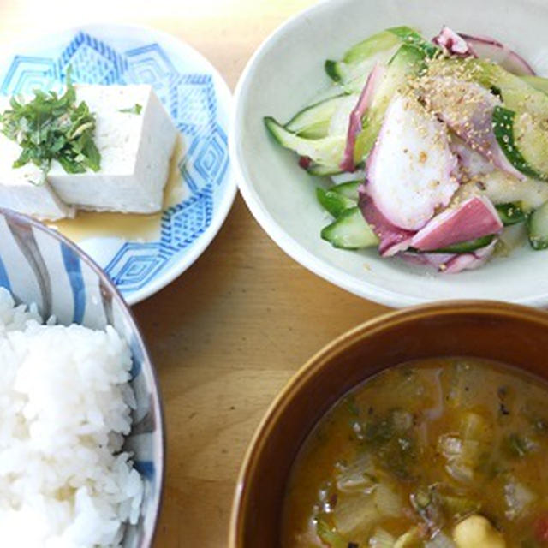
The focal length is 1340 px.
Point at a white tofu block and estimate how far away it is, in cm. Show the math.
Location: (122, 152)
Opposite edges: (104, 209), (142, 86)
Size in pixels = sqrt((142 - 104)^2 + (209 - 86)^2) = 129 px
Physical size: about 5.8 cm
Depth = focal length * physical size / size in pixels = 1340 * 5.8 / 129 = 60.2 cm
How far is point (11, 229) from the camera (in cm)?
52.5
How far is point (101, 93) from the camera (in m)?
0.617
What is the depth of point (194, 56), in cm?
64.3
